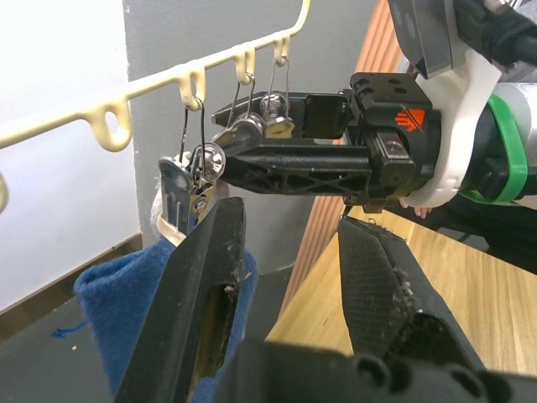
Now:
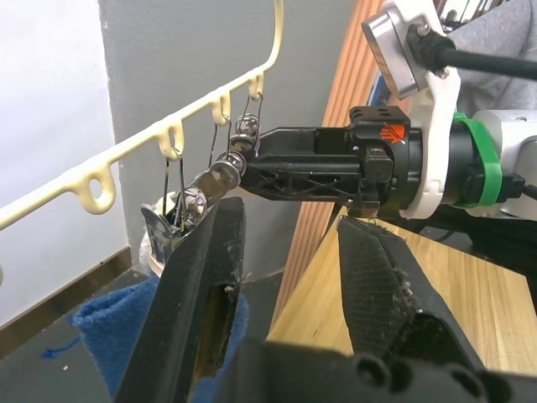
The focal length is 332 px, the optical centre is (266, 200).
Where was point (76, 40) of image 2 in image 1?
[97, 24]
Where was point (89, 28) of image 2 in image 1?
[110, 12]
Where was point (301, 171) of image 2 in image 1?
moved
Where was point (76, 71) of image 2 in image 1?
[96, 55]
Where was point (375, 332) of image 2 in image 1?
on the gripper
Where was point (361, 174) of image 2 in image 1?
moved
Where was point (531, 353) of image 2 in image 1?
out of view
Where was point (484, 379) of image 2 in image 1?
on the gripper
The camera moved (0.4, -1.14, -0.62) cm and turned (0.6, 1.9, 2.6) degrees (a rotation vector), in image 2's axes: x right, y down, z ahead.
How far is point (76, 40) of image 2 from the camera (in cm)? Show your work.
Match in image 1: (97, 24)
Lens distortion: small
Without the rotation = (97, 24) rotated by (-0.6, -1.9, -2.6) degrees = (76, 33)
Disparity in y = 33 - 40 = -7 px, too small to triangulate
Depth by eye ≈ 73.0 cm
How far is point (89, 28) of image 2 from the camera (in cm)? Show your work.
Match in image 1: (110, 12)
Lens distortion: small
Without the rotation = (110, 12) rotated by (-0.6, -1.9, -2.6) degrees = (89, 21)
Disparity in y = 21 - 28 = -7 px, too small to triangulate
Depth by eye ≈ 74.5 cm
